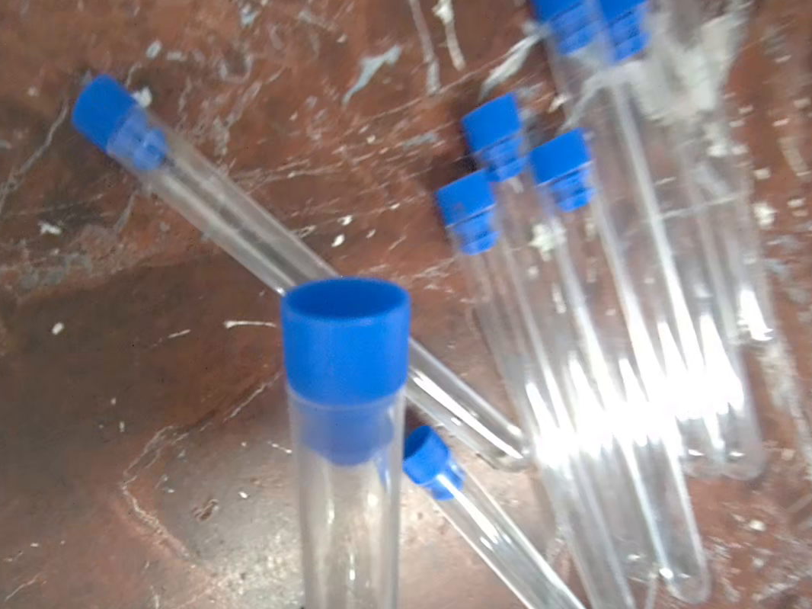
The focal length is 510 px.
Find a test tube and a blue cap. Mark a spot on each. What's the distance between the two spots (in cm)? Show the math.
Test tube: at (179, 175), depth: about 14.1 cm
Blue cap: at (108, 115), depth: about 12.9 cm
Offset across the image: about 1.7 cm
Depth offset = 14.1 - 12.9 = 1.2 cm
Distance = sqrt(offset across the image^2 + depth offset^2) = sqrt(1.7^2 + 1.2^2) = 2.1 cm
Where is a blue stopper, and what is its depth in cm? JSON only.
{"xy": [433, 471], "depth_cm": 15.7}
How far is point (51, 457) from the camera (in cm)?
15.1
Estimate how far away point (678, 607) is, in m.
0.20
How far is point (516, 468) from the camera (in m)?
0.17
